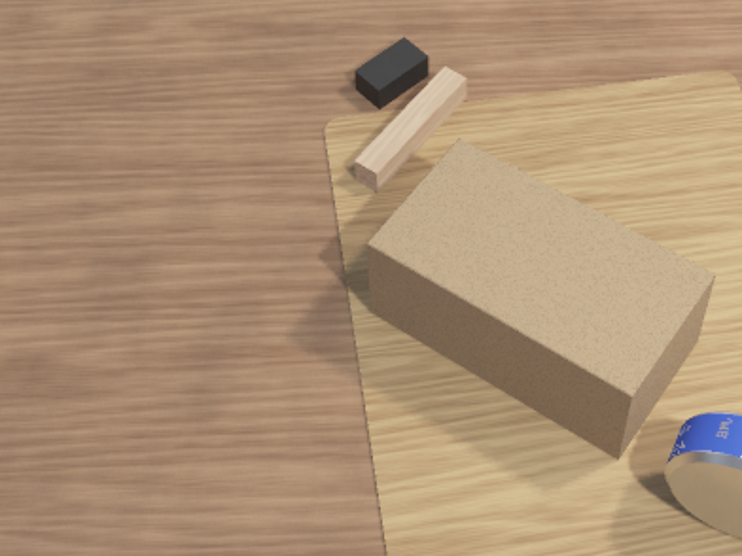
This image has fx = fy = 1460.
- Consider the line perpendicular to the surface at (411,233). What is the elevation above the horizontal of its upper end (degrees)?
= 90
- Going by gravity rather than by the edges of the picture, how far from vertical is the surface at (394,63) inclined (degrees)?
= 89
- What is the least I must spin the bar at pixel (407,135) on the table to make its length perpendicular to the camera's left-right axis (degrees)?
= 41
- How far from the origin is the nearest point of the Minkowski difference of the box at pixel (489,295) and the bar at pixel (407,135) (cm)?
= 5.3
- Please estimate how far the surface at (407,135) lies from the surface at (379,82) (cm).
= 5.5
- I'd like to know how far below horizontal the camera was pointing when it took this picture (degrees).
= 56
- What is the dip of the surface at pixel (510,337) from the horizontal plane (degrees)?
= 89
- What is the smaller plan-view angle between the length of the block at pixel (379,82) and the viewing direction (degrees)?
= 52
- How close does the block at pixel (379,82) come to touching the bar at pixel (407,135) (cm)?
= 1.7
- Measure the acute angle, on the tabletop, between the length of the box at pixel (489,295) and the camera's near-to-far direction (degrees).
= 51
